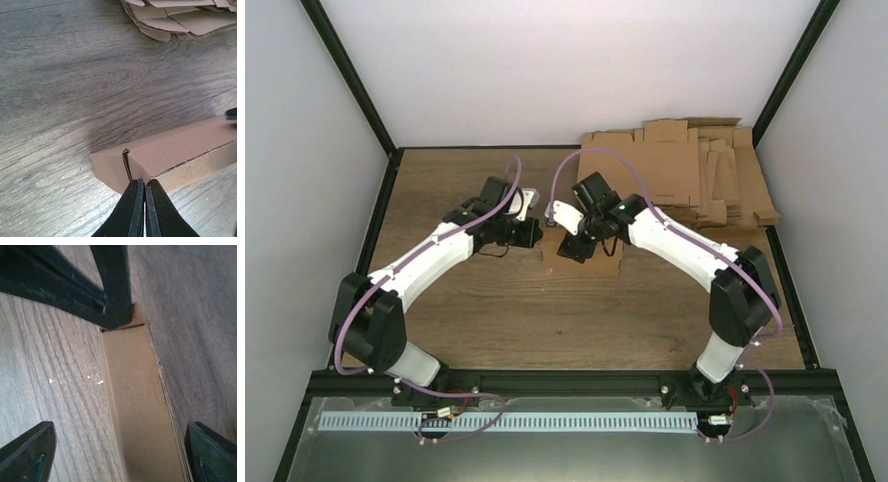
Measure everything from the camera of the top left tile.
Looking down the gripper's axis, the fingertips are behind the short upright slit at [127, 165] by 26 millimeters.
Taken left-right from the claw, the short upright slit at [127, 165] is located 11 millimeters to the left.
